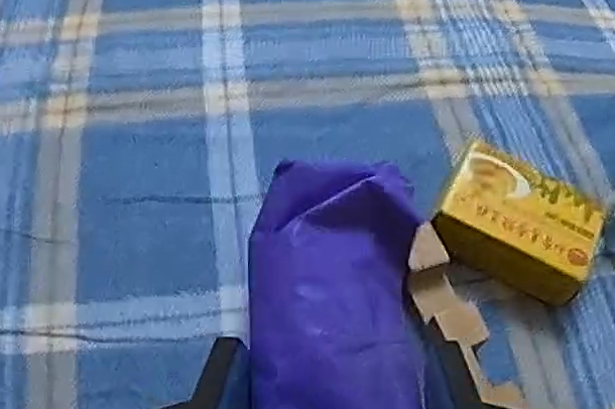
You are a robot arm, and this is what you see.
Sharing only one half of the picture, left or right, which half would mostly show the small yellow packet at pixel 505,220?

right

Say someone nudges the small yellow packet at pixel 505,220 straight toward the middle of the picture. Would it slide left or right?

left

